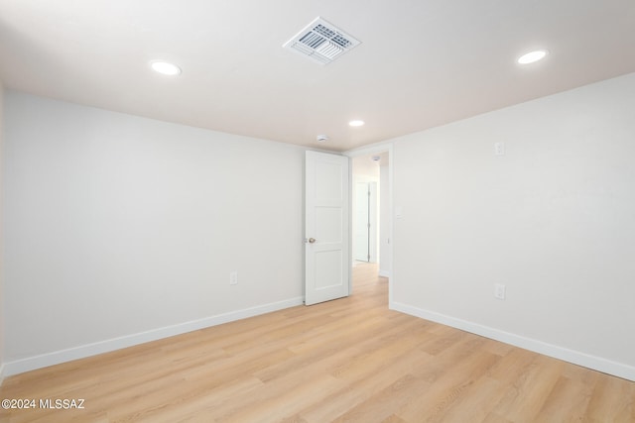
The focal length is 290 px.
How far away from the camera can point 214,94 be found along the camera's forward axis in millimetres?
2365

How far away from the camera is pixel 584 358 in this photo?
231 cm

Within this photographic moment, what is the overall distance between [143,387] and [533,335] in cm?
326

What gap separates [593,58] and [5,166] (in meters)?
4.36

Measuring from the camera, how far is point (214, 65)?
1.92m

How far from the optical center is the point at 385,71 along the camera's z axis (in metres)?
1.99

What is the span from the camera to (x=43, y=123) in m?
2.42

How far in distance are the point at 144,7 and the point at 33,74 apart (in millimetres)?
1342

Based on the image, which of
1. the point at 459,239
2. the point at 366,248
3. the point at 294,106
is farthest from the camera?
the point at 366,248

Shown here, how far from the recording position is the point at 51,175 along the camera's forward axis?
2451 millimetres

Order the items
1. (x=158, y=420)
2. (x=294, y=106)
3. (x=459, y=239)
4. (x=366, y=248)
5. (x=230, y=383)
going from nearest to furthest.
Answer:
(x=158, y=420) < (x=230, y=383) < (x=294, y=106) < (x=459, y=239) < (x=366, y=248)

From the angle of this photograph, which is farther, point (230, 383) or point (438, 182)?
point (438, 182)

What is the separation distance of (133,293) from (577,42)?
3.95 meters

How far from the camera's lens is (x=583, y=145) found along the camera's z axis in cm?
234

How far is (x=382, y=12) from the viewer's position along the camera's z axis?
4.65 feet

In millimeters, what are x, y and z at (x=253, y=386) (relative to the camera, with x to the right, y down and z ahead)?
(-467, 1280, 2090)

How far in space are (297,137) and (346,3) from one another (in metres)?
2.34

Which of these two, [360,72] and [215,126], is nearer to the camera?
[360,72]

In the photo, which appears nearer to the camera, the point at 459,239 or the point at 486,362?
the point at 486,362

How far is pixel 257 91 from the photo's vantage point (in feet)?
7.58

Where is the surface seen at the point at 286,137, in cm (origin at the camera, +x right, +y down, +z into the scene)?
(-40, -95, 366)

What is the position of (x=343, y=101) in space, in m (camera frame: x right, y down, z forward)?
(0.23, -0.96, 2.51)

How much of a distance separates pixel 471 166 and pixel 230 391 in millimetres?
3030
